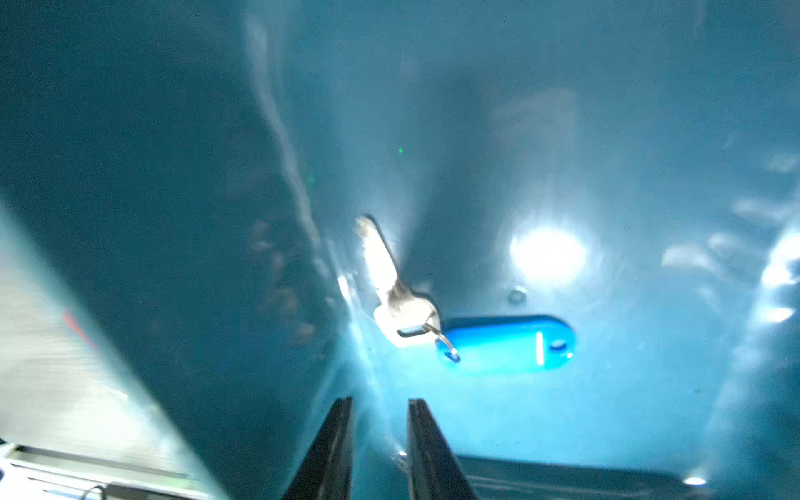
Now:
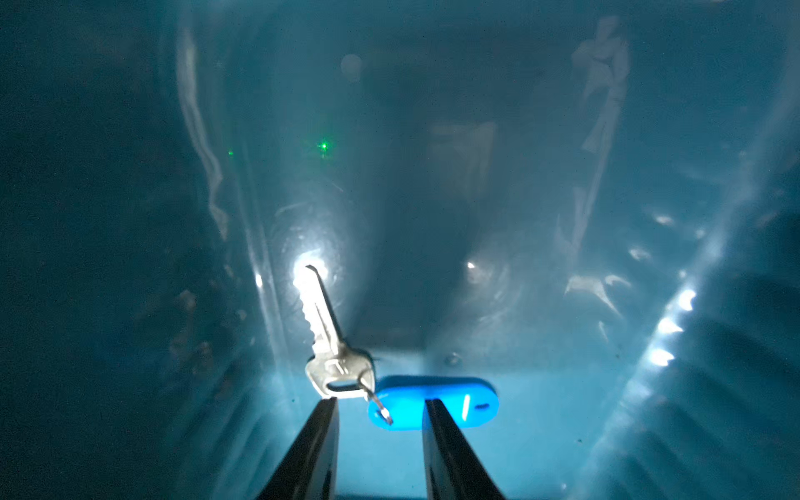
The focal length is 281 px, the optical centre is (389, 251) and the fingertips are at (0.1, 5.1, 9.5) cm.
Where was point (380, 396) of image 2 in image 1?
[448, 337]
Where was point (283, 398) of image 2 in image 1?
[360, 348]
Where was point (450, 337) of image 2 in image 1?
[514, 274]
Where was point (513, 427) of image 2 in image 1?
[602, 372]
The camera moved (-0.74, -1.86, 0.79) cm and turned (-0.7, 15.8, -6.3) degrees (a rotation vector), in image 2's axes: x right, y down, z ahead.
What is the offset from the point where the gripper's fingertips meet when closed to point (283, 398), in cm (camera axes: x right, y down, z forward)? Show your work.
Same point in image 1: (360, 348)
Lens distortion: small
With the camera's turn undone = (360, 348) rotated by (0.7, -15.8, 6.3) degrees = (266, 343)
Disparity in y = 343 - 398 = -55 px
Pixels from centre = 343 - 251 = 92 px
Depth = (focal length * move down - pixels from centre * move ahead) / disparity = (281 * (-1.86) - 92 * 0.79) / (-55) = (-522.66 - 72.68) / (-55) = -595.34 / (-55) = 10.8 cm
Right of the camera: about -4.1 cm
Down from the camera: about 5.3 cm
Offset = (right, down, depth) - fingertips = (-4.1, 5.3, 10.8) - (0.1, 5.1, 9.5) = (-4.2, 0.2, 1.3) cm
If I closed now, would that point be between the fingertips? maybe
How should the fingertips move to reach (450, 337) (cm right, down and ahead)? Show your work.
Same point in image 1: (514, 274)
Lens distortion: small, but non-square pixels can throw off triangulation
Depth by eye: about 9.4 cm
Right of the camera: about 2.1 cm
Down from the camera: about 2.7 cm
Offset = (right, down, depth) - fingertips = (2.1, 2.7, 9.4) - (0.1, 5.1, 9.5) = (2.0, -2.4, -0.1) cm
If I closed now, would that point be between the fingertips? no
